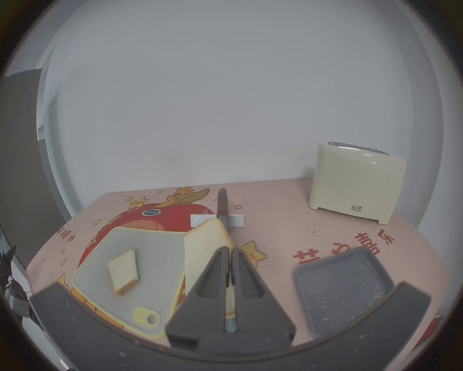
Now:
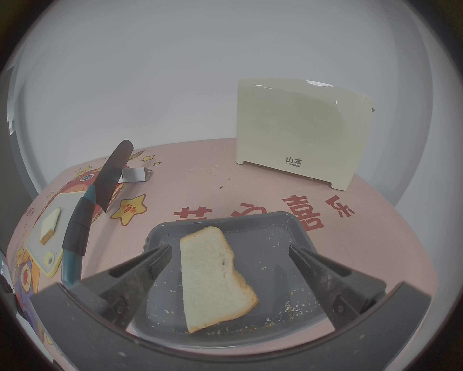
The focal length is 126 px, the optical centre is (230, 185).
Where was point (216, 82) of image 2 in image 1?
[245, 72]
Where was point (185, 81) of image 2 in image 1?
[213, 69]
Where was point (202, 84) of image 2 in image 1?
[231, 74]
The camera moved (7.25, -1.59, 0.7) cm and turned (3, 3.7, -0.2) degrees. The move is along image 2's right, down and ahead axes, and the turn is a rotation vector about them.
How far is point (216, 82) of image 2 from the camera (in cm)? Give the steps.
Match in image 1: (245, 72)
Lens distortion: too large to triangulate
Depth by eye ≈ 33.4 cm
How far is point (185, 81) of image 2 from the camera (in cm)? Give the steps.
Match in image 1: (213, 69)
Lens distortion: too large to triangulate
Depth by eye ≈ 32.2 cm
